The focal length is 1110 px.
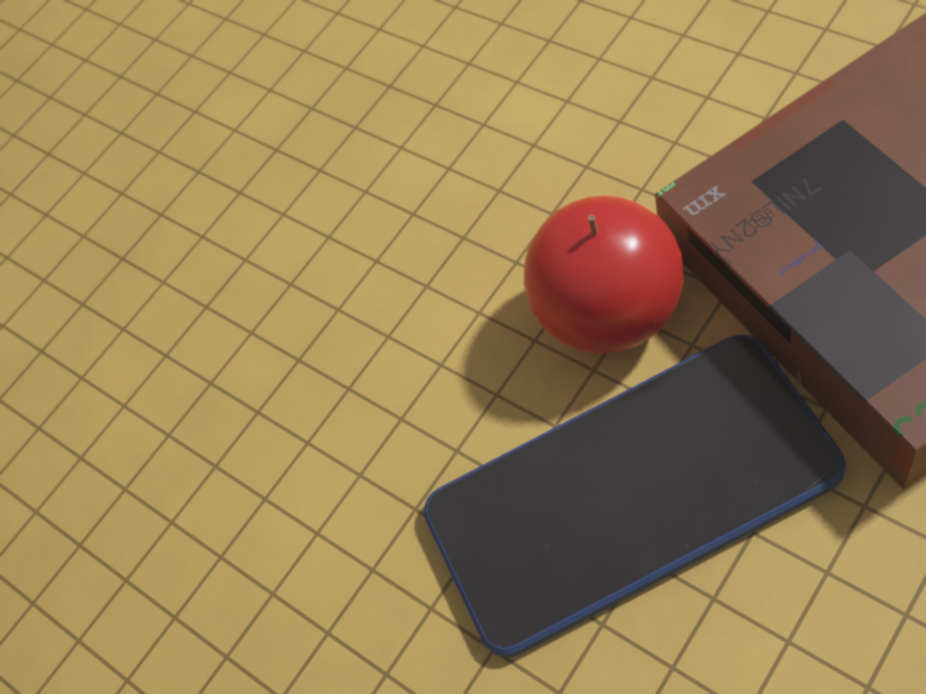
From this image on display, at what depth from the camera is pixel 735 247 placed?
42.3 centimetres

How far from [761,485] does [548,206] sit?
160mm

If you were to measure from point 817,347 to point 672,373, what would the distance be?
0.058m

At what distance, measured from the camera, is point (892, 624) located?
37.9cm

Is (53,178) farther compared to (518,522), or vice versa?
(53,178)

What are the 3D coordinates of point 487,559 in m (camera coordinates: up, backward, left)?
(-0.079, -0.412, -0.009)

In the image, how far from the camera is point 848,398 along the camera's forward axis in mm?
394

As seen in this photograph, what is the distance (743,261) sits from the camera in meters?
0.420

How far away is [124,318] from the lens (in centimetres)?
51.4

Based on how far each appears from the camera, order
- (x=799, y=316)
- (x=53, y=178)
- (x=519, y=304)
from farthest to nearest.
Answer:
(x=53, y=178) → (x=519, y=304) → (x=799, y=316)

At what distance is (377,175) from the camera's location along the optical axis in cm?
52.3

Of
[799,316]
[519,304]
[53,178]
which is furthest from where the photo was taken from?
[53,178]

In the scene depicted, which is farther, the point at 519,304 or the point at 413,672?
the point at 519,304

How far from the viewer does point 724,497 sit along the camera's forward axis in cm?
40.4

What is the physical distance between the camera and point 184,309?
50.9 cm

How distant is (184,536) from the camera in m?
0.452

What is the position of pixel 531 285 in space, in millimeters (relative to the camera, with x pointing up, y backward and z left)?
(23, -426, -26)

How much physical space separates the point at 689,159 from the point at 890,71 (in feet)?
0.289

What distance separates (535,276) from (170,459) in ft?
0.576

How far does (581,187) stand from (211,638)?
9.65 inches

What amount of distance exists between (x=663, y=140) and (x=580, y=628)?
0.221 m

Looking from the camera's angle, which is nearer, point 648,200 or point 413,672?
point 413,672

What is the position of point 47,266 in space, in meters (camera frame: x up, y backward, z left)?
(0.039, -0.540, 0.201)
